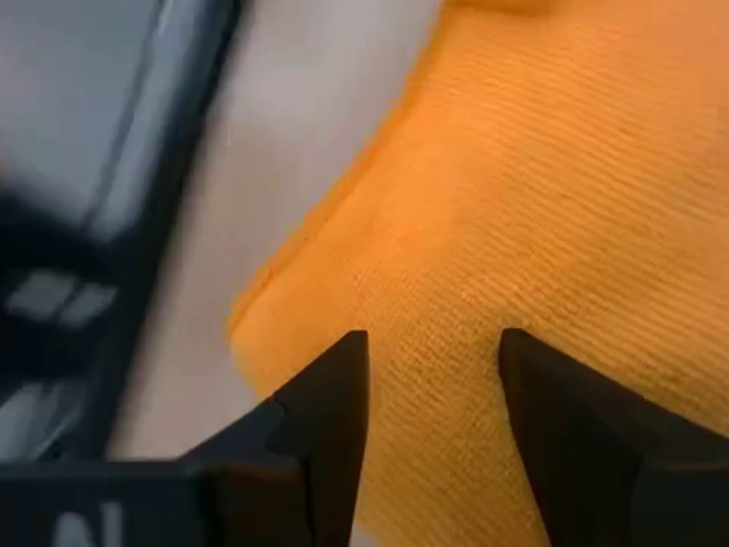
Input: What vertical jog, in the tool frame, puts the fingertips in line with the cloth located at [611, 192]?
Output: 1.4 inches up
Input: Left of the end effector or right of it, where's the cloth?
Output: right
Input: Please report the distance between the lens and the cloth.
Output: 4.0 inches
